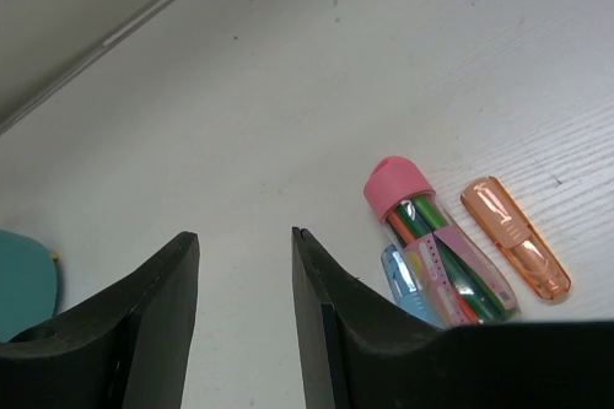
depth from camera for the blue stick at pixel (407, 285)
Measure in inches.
12.6 in
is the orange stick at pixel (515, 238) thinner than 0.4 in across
No
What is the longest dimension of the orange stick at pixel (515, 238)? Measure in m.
0.086 m
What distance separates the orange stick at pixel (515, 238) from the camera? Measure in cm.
29.6 cm
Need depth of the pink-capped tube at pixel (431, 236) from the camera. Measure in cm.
29.5 cm
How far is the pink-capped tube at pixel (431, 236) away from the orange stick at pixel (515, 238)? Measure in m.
0.052 m
